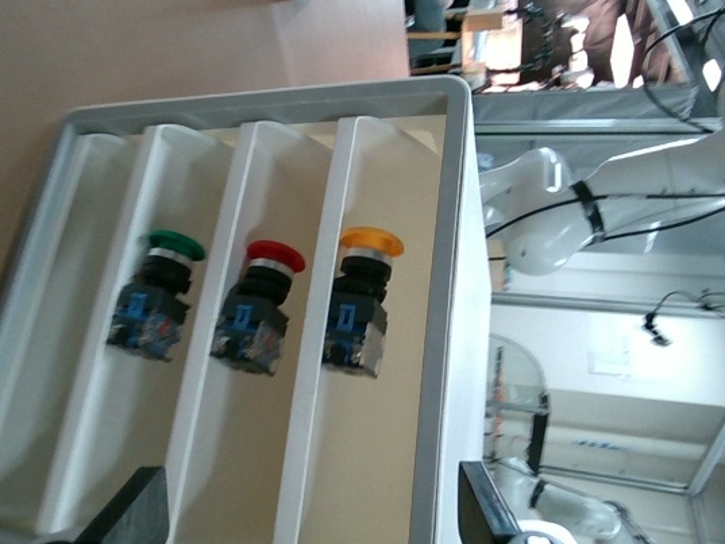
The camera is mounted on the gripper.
The button @ column 358, row 300 is how far from the camera? Measure in inches. Return JSON.
=> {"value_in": 11.0}
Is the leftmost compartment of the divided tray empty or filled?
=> Empty
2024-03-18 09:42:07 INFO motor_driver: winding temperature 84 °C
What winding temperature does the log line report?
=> The log line reports a winding temperature of 84 °C.
depth check: point column 470, row 438 vs point column 629, row 208, which is farther
Return JSON.
=> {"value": "point column 629, row 208"}
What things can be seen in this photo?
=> A divided tray, push-button switches, gripper fingers, white robot arms, cables
What's the spatial distance between the button @ column 358, row 300 and point column 230, row 57? Measure in inches. Return JSON.
=> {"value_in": 16.6}
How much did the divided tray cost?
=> Can't tell from the photo
